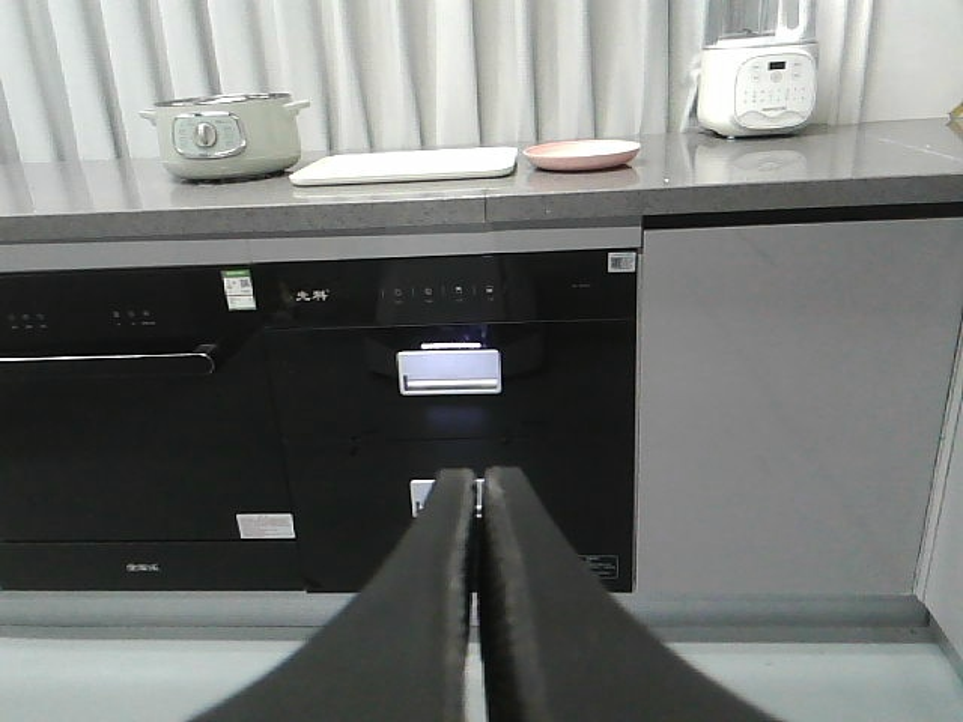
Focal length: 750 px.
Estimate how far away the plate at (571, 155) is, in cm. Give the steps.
Actual span ≈ 18.8 cm
Endpoints: (525, 155), (634, 155)
Span in pixels = 634 − 525 = 109 px
Depth = focal length × actual span / span in pixels = 750 × 18.8 / 109 = 129.4 cm
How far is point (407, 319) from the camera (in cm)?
116.7
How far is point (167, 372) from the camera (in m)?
1.202
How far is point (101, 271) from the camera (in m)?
1.169
